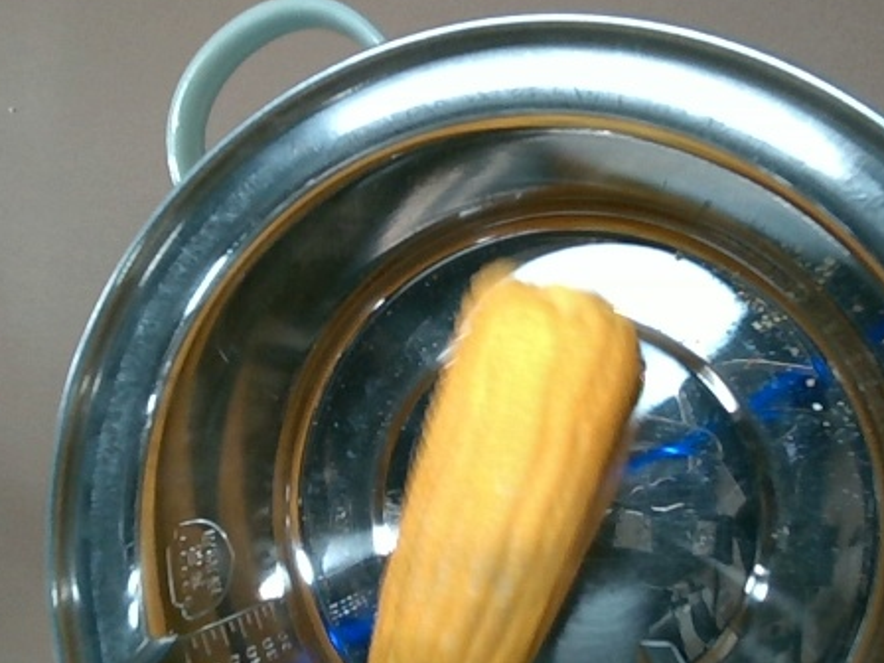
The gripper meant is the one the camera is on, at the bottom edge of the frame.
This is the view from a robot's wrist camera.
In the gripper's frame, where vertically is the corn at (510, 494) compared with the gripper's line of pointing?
Up: 0.028 m
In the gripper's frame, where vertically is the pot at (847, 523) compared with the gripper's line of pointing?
Up: 0.015 m
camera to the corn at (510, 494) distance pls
0.194 m
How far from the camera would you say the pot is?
0.213 m
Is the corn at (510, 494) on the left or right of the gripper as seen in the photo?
Right
